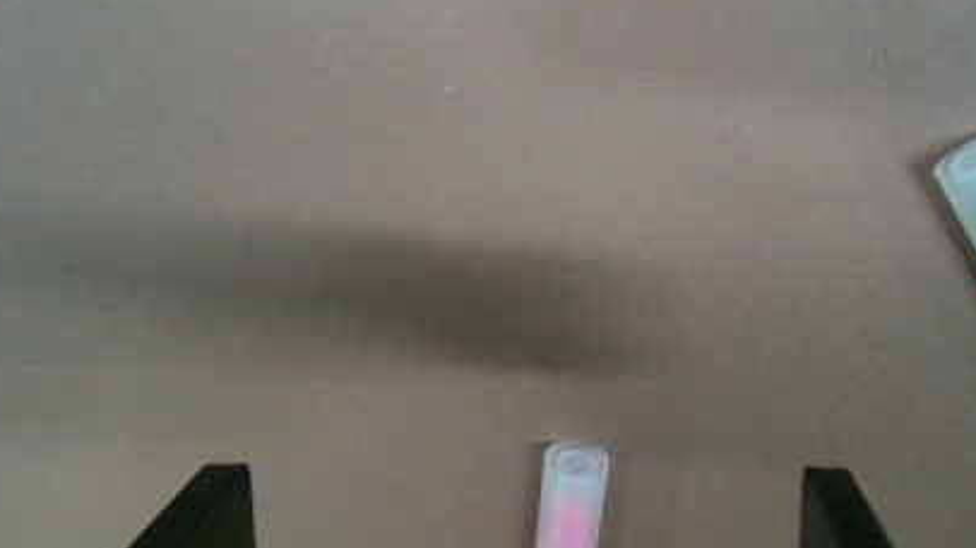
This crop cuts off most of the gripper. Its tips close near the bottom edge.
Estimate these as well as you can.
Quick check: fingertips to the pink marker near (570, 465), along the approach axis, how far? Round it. 2 in
